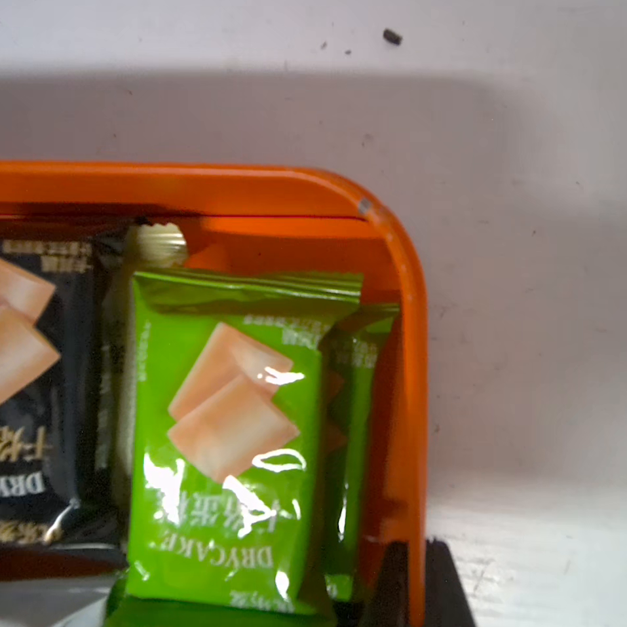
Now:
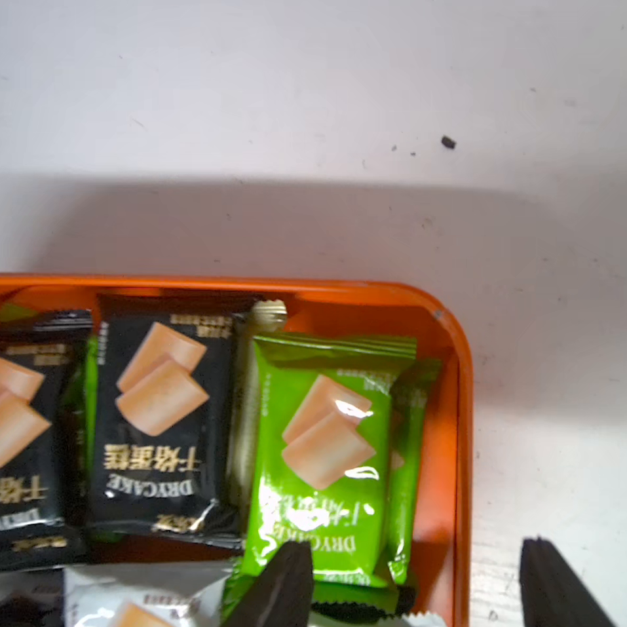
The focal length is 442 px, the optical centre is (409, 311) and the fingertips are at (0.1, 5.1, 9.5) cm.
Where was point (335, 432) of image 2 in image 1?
[243, 404]
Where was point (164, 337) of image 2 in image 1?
out of view
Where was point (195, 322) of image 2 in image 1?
[38, 250]
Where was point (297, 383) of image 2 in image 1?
[187, 335]
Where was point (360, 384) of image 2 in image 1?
[276, 336]
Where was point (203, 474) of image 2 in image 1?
[58, 464]
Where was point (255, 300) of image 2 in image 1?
[132, 223]
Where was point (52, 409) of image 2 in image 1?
out of view
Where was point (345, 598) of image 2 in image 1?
out of view
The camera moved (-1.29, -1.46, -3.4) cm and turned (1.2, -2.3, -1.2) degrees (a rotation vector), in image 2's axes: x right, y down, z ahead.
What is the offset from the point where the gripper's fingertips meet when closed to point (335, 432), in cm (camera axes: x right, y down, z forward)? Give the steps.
Same point in image 1: (243, 404)
Lens distortion: small
With the camera's turn undone = (243, 404) rotated by (-1.2, 2.3, 1.2) degrees = (260, 409)
Disparity in x = 260 − 335 = -75 px
Pixels from centre = 260 − 409 = -149 px
Depth = (focal length × move right − pixels from centre × move ahead) / disparity = (442 × (-1.29) − (-149) × (-3.4)) / (-75) = (-570.18 − 506.6) / (-75) = -1076.78 / (-75) = 14.4 cm
Right of the camera ≈ -2.4 cm
Down from the camera ≈ 3.7 cm
From the fingertips = (right, down, depth) − fingertips = (-2.4, 3.7, 14.4) − (0.1, 5.1, 9.5) = (-2.5, -1.4, 4.9) cm
Is that point where the fingertips would close? no
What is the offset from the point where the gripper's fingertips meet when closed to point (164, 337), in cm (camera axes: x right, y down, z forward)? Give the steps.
Same point in image 1: out of view, so can't triangulate
Estimated depth ≈ 14.0 cm
Right of the camera = (x − centre x) × depth / focal length = (164 − 409) × 14.0 / 442 = -7.8 cm
Down from the camera = (y − centre y) × depth / focal length = (337 − 311) × 14.0 / 442 = 0.8 cm
From the fingertips = (right, down, depth) − fingertips = (-7.8, 0.8, 14.0) − (0.1, 5.1, 9.5) = (-7.9, -4.3, 4.5) cm
Is that point where the fingertips would close? no
